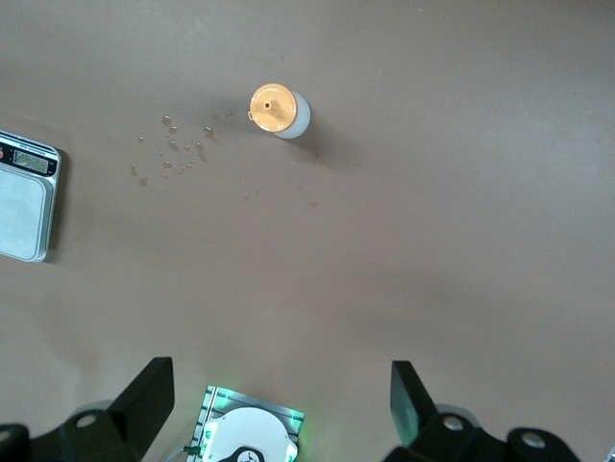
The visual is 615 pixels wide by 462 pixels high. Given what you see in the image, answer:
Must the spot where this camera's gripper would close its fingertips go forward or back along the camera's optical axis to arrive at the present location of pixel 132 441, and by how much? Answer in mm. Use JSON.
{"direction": "back", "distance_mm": 48}

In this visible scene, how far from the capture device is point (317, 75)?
0.563 meters

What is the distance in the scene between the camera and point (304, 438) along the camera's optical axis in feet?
2.399

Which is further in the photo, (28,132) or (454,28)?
(28,132)

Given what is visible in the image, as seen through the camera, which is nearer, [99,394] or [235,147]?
[235,147]

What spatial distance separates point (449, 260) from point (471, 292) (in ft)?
0.236

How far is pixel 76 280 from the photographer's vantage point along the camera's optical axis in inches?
26.18

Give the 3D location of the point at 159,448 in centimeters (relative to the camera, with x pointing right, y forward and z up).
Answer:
(-30.6, 75.1, -43.9)

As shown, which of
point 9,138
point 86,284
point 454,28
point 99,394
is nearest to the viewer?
point 454,28

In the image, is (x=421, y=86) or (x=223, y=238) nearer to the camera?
(x=421, y=86)

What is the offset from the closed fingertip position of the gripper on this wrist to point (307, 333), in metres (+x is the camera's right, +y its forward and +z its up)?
(0.007, 0.509, -0.122)

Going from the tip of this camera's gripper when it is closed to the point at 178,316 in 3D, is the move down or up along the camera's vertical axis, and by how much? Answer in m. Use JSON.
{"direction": "down", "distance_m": 0.092}

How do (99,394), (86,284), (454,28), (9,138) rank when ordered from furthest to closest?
(99,394)
(86,284)
(9,138)
(454,28)

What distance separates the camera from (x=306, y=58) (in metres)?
0.558

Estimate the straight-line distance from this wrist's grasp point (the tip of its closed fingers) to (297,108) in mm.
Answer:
339

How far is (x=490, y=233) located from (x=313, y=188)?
0.302 meters

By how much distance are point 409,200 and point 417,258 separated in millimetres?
100

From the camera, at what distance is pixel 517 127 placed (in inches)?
22.46

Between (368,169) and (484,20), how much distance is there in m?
0.269

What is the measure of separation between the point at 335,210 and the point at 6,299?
0.627m

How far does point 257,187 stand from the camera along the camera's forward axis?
610mm

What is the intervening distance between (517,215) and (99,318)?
2.479ft

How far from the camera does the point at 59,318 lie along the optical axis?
685mm

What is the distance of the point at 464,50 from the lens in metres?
0.547

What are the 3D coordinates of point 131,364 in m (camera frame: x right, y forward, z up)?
(-0.341, 0.704, -0.251)

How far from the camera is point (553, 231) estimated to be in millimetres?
608

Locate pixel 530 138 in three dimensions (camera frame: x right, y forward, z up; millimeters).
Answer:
(343, 573, 147)
